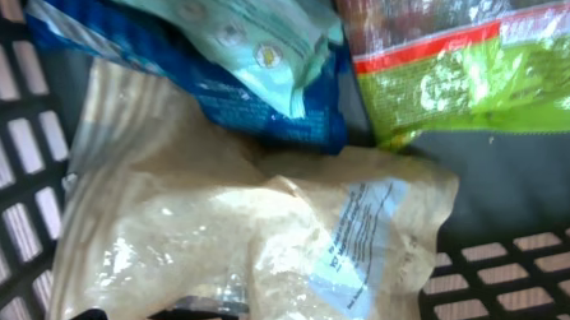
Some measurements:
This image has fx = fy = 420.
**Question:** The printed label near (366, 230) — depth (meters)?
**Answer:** 0.197 meters

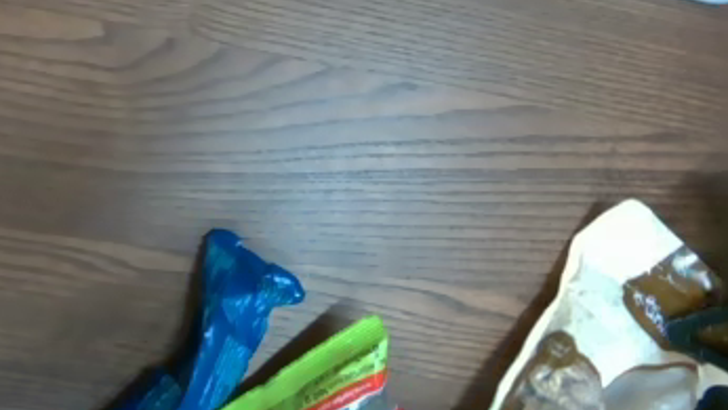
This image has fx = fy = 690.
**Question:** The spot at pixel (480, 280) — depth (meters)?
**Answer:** 0.428 meters

